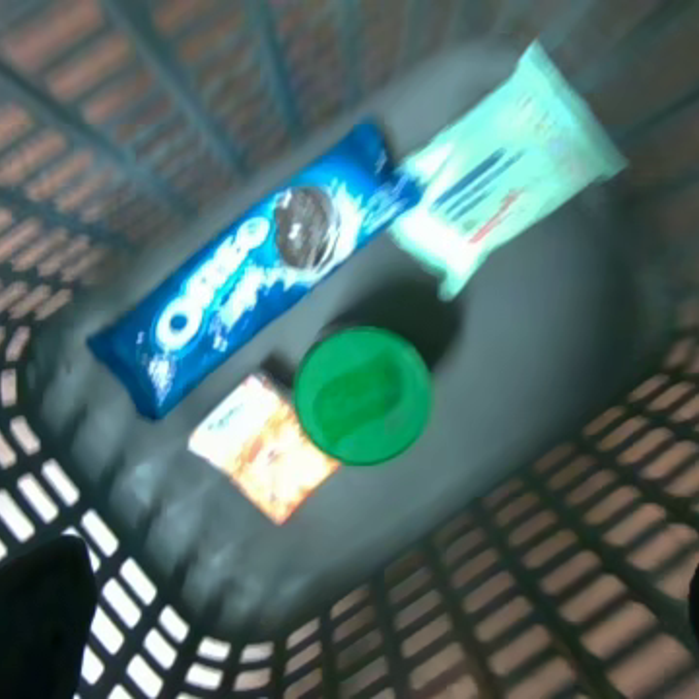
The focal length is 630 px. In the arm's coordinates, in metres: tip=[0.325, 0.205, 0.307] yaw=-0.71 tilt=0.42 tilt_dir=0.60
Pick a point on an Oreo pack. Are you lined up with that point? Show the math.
Oreo pack: pixel (243, 280)
Going straight down, the gripper lands at: (336, 399)
Offset right in the picture ~ -0.050 m
Offset up in the picture ~ 0.058 m
Picture right, in the arm's axes = (cos(yaw), sin(yaw)) = (cos(-0.71), sin(-0.71)) = (0.758, -0.652)
Picture up, in the arm's axes = (-sin(yaw), cos(yaw)) = (0.652, 0.758)
Move = offset right * picture right + offset up * picture up = -0.050 * (0.758, -0.652) + 0.058 * (0.652, 0.758) = (0.000, 0.077) m
Target = tip + move = (0.325, 0.205) + (0.000, 0.077) = (0.325, 0.282) m
Length of the move = sqrt(0.000**2 + 0.077**2) = 0.077 m
Lined up (within 0.02 m)? 0.077 >= 0.02, so no
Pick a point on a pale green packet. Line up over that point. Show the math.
Pale green packet: pixel (525, 152)
Going straight down, the gripper lands at: (336, 399)
Offset right in the picture ~ 0.111 m
Offset up in the picture ~ 0.135 m
Picture right, in the arm's axes = (cos(yaw), sin(yaw)) = (cos(-0.71), sin(-0.71)) = (0.758, -0.652)
Picture up, in the arm's axes = (-sin(yaw), cos(yaw)) = (0.652, 0.758)
Move = offset right * picture right + offset up * picture up = 0.111 * (0.758, -0.652) + 0.135 * (0.652, 0.758) = (0.172, 0.030) m
Target = tip + move = (0.325, 0.205) + (0.172, 0.030) = (0.497, 0.235) m
Length of the move = sqrt(0.172**2 + 0.030**2) = 0.175 m
Lined up to begin with (within 0.02 m)? 0.175 >= 0.02, so no
